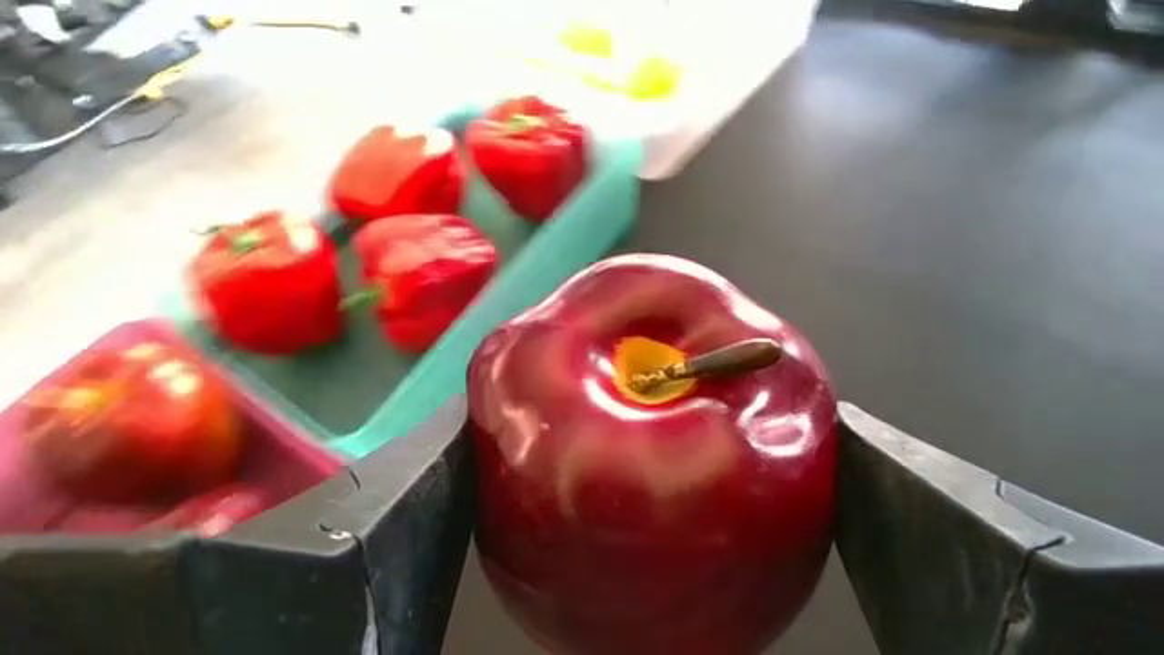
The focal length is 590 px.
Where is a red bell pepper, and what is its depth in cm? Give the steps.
Pixel: (528, 144)
Endpoints: (493, 187), (565, 114)
Size in pixels = √((565 - 493)² + (187 - 114)²) = 103 px
Real size ≈ 6.2 cm
Distance from the camera = focal length · real size / size in pixels = 590 · 6.2 / 103 = 35.5 cm
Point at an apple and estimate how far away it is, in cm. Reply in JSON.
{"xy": [657, 483], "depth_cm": 7.9}
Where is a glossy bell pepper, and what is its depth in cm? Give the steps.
Pixel: (426, 253)
Endpoints: (372, 296), (496, 247)
Size in pixels = √((496 - 372)² + (296 - 247)²) = 133 px
Real size ≈ 7.4 cm
Distance from the camera = focal length · real size / size in pixels = 590 · 7.4 / 133 = 32.8 cm
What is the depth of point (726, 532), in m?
0.08
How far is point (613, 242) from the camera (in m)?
0.38
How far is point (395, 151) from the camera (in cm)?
36.6
